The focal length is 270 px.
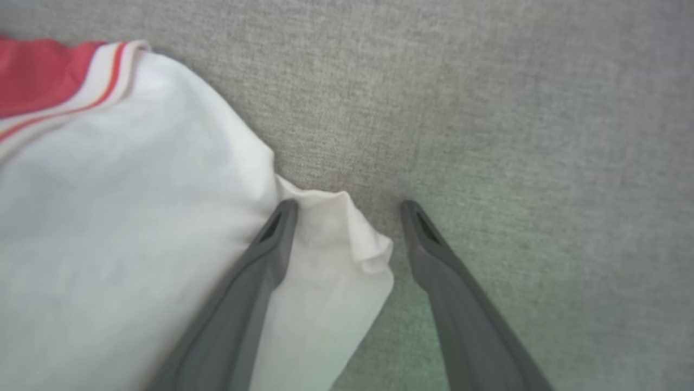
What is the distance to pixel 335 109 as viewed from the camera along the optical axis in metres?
0.091

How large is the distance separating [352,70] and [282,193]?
49 millimetres

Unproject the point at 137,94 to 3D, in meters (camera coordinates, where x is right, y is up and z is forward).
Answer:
(-0.070, 0.033, 0.087)

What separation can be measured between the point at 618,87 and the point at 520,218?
0.191 feet

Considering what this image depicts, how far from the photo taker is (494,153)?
0.298ft

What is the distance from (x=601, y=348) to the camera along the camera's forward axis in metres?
0.098

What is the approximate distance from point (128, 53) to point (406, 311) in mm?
132

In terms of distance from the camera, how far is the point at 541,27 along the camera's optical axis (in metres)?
0.088

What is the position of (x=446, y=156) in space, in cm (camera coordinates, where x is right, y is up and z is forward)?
(3.5, 1.2, 9.1)

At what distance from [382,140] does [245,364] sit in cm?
7.5

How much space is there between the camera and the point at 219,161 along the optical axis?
0.300 feet

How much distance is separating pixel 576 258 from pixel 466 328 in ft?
0.212

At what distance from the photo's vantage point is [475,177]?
92 mm

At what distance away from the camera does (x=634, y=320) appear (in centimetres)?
9.7

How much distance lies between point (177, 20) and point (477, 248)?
5.28 inches

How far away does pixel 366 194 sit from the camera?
9.3 centimetres

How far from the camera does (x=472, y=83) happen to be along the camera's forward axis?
8.9cm

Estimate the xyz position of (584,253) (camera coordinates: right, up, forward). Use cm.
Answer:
(8.8, -2.3, 9.4)
